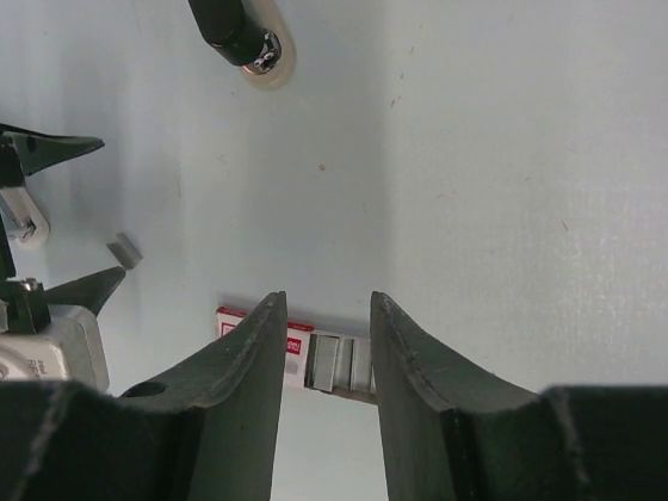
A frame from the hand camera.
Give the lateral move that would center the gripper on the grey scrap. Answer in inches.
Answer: 6.0 inches left
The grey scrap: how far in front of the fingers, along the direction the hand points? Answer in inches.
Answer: 5.4 inches
